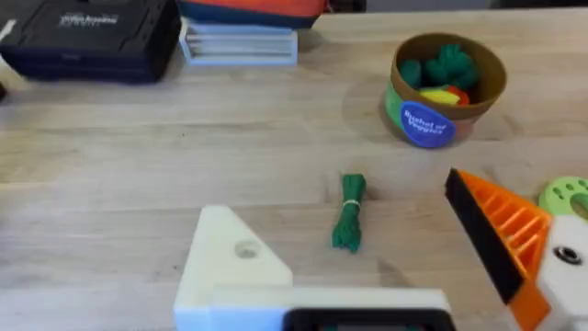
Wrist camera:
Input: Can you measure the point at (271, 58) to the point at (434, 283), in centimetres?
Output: Approx. 41.1 centimetres
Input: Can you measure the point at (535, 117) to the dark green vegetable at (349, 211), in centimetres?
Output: Approx. 34.1 centimetres
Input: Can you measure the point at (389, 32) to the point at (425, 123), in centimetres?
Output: Approx. 27.3 centimetres
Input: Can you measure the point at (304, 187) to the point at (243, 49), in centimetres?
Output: Approx. 26.8 centimetres
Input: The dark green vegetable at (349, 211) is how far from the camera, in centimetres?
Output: Approx. 39.1 centimetres
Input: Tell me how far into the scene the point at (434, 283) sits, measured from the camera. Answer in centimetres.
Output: Approx. 37.2 centimetres
